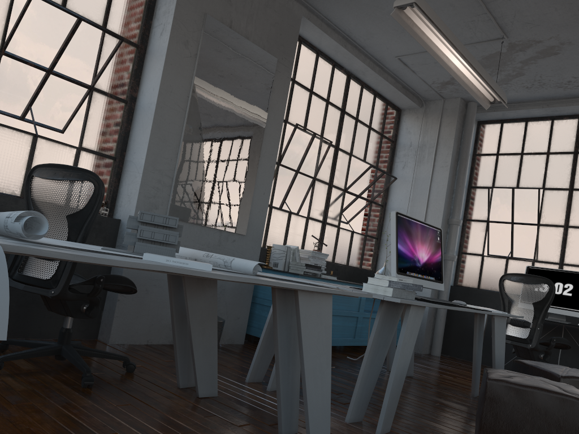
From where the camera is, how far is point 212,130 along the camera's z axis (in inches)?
161

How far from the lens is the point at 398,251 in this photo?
3.32 meters

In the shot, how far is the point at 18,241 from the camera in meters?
1.51

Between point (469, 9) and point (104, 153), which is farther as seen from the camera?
point (469, 9)

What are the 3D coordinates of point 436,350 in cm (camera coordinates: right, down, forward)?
(181, 148, 620)

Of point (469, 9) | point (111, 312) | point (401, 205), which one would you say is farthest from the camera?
point (401, 205)

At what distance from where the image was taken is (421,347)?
6.14 metres

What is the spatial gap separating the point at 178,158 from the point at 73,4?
128 cm

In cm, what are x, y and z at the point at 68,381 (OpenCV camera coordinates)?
(-111, 76, 252)

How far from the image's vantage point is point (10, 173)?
10.8 feet

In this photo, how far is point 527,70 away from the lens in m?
5.34

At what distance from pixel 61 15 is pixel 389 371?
3.75 metres

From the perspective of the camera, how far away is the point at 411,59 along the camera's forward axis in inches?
219

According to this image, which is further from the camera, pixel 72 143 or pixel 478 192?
pixel 72 143

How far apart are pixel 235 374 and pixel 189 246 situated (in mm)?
1171

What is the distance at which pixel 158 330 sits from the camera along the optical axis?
3.88 m

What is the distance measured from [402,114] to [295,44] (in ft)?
8.48

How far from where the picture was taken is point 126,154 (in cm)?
386

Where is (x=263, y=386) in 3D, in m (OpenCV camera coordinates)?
(-0.16, 0.98, 3.15)

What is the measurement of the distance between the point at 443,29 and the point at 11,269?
3.20 meters

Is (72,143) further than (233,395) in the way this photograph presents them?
Yes

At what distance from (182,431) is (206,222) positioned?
2.22 metres

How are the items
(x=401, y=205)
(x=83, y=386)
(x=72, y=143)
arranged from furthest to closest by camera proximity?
(x=72, y=143) → (x=401, y=205) → (x=83, y=386)
